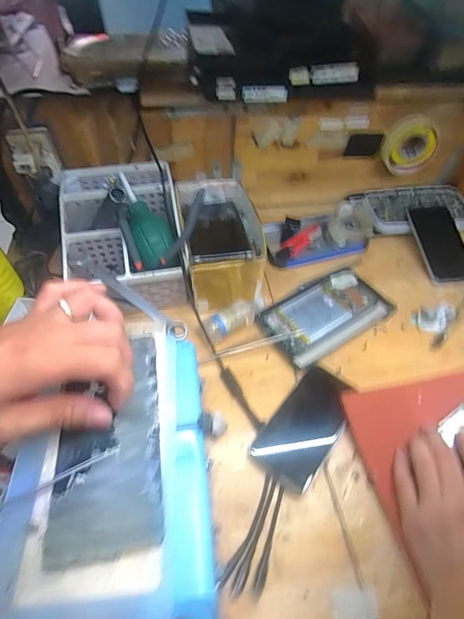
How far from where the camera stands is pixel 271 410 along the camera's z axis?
39.7cm

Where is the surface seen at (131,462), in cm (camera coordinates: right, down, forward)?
(-6.9, 10.4, 23.2)

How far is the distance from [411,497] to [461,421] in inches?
4.41

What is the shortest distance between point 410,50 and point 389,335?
1.174ft

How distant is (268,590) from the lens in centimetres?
29.4

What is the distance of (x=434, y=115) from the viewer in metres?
0.499

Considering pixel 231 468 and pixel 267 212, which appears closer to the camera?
pixel 231 468

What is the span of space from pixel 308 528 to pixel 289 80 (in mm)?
480

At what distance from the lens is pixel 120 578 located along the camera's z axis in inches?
7.65

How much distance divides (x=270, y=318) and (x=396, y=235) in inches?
10.97

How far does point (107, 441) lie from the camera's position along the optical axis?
0.789 ft

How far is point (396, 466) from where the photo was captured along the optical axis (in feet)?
1.137

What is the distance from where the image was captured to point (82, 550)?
7.79 inches

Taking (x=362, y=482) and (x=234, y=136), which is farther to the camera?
(x=234, y=136)

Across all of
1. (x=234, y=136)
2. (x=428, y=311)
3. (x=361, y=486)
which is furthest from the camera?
(x=234, y=136)

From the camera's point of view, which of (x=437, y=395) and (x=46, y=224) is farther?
(x=46, y=224)

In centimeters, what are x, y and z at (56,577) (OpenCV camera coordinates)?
(-9.9, 15.2, 19.3)

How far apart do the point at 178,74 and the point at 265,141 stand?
0.522 ft

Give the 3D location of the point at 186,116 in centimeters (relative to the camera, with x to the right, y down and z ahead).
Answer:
(-6.3, -27.0, 47.7)

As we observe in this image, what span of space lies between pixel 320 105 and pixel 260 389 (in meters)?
0.409

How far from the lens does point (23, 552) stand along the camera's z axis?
19.9cm

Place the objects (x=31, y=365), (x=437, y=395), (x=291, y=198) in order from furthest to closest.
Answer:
(x=291, y=198)
(x=437, y=395)
(x=31, y=365)

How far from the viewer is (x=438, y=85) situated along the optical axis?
0.442 meters
